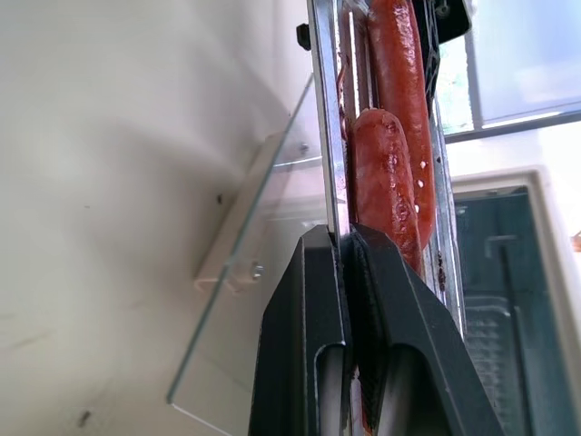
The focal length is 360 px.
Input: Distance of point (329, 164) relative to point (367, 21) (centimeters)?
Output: 7.4 cm.
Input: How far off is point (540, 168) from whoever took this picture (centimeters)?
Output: 28.5 cm.
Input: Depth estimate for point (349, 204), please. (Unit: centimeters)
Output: 10.0 cm.
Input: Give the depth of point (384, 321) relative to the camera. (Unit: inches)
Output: 2.4 in.
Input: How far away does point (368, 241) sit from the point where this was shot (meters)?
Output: 0.081 m.
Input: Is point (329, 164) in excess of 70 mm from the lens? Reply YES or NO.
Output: YES.
